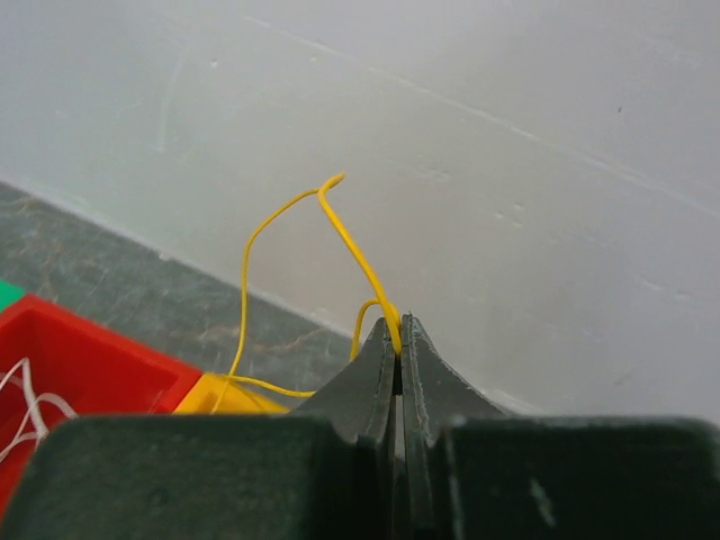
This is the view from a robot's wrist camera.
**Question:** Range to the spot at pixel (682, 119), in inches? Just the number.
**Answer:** 10.0

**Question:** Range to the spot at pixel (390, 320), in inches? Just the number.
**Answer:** 5.5

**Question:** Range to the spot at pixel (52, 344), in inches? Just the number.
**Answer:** 12.5

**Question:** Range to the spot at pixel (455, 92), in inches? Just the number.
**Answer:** 11.6

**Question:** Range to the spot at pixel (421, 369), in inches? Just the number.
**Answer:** 3.9

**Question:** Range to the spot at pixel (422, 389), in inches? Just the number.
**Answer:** 3.4

